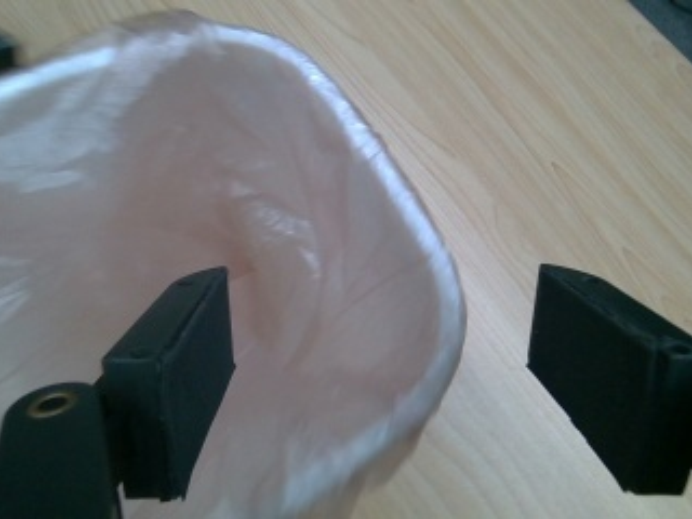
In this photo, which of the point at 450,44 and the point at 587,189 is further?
the point at 450,44

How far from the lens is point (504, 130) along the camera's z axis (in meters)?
0.341

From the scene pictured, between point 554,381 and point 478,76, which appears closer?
point 554,381

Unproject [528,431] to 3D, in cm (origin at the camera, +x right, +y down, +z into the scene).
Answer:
(10.3, 9.7, 26.6)

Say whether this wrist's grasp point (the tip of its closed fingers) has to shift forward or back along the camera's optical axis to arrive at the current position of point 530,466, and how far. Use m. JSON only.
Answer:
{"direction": "forward", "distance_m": 0.147}

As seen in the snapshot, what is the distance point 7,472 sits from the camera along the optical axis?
0.050 m

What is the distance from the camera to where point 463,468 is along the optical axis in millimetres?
254

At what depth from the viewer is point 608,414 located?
0.076m

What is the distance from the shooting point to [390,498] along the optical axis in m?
0.243

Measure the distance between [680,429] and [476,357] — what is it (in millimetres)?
215

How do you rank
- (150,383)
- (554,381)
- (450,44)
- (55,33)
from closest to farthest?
(150,383), (554,381), (55,33), (450,44)

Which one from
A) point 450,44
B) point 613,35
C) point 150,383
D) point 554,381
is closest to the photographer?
point 150,383

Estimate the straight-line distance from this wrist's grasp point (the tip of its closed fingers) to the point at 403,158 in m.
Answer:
0.222

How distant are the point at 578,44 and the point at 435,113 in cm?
15.3

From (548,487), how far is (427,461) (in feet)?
0.227

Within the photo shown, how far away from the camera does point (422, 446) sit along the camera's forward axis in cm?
25.5

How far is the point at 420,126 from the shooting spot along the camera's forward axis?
0.331 m

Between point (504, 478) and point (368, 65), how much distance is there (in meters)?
0.284

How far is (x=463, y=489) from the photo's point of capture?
251mm

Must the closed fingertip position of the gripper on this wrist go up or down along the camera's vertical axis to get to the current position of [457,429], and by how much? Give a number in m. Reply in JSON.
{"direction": "down", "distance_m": 0.088}

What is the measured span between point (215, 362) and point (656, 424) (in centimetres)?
7.1

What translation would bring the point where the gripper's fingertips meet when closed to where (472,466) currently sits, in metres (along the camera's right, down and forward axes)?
(0.061, 0.106, 0.143)

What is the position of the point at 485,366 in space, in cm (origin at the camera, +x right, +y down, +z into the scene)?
(8.2, 6.3, 27.6)

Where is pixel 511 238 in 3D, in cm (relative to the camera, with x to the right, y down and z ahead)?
(10.8, -1.3, 31.0)

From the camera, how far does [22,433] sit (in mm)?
56

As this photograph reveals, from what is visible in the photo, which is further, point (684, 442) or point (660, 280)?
point (660, 280)

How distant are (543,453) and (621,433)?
0.718 ft
